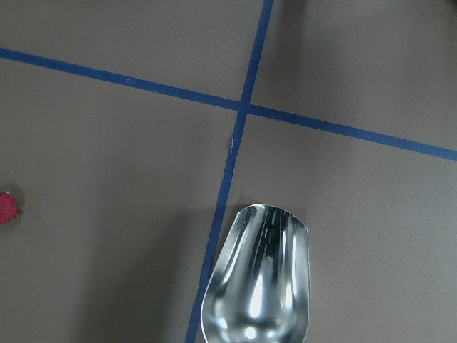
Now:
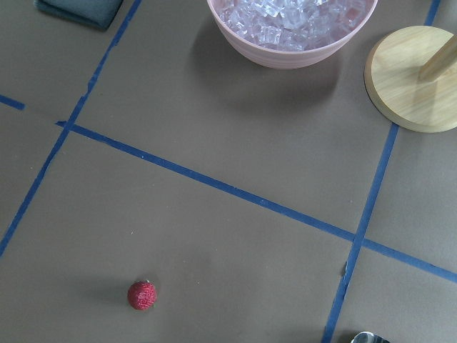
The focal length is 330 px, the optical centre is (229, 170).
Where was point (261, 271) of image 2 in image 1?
[138, 159]
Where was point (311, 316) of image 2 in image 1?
[199, 198]
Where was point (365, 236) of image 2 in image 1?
[251, 102]
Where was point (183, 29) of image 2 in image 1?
out of view
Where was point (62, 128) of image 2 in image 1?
out of view
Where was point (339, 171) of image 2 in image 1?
[215, 32]
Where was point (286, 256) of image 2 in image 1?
[164, 138]
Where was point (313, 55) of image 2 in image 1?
out of view
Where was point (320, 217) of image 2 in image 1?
[198, 89]
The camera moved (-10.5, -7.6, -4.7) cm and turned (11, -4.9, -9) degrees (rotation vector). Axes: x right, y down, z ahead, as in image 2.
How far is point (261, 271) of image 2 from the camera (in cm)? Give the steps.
In image 1: (138, 159)
Lens distortion: small
Without the rotation = (138, 159) rotated by (-11, 4.9, 9) degrees = (165, 210)
Disparity in x = 165 - 261 = -96 px
Pixels from centre = 165 - 229 = -64 px
Depth = (focal length · move right - pixels from centre · move ahead) / disparity = (330 · (-10.5) - (-64) · (-4.7)) / (-96) = (-3465 - 300.8) / (-96) = -3765.8 / (-96) = 39.2 cm
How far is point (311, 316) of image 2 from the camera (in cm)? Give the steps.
In image 1: (199, 198)
Lens distortion: small
Without the rotation = (199, 198) rotated by (-11, 4.9, 9) degrees = (218, 260)
Disparity in x = 218 - 311 = -93 px
Pixels from centre = 218 - 229 = -11 px
Depth = (focal length · move right - pixels from centre · move ahead) / disparity = (330 · (-10.5) - (-11) · (-4.7)) / (-93) = (-3465 - 51.7) / (-93) = -3516.7 / (-93) = 37.8 cm
